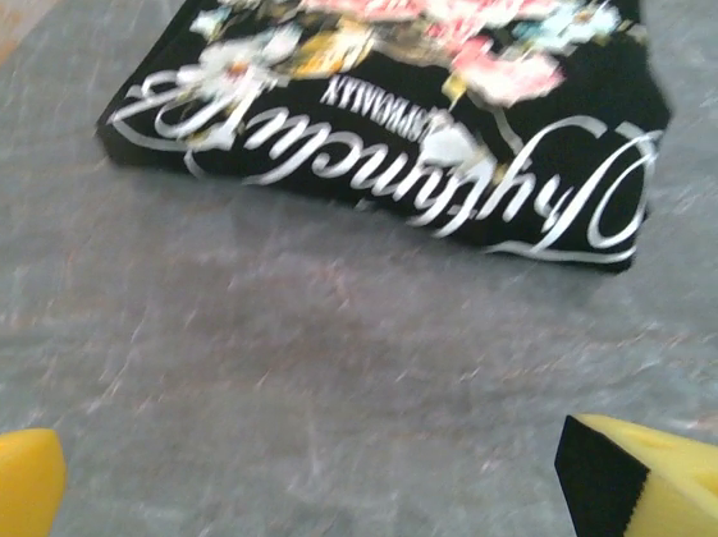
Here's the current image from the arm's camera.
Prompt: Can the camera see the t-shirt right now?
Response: Yes.

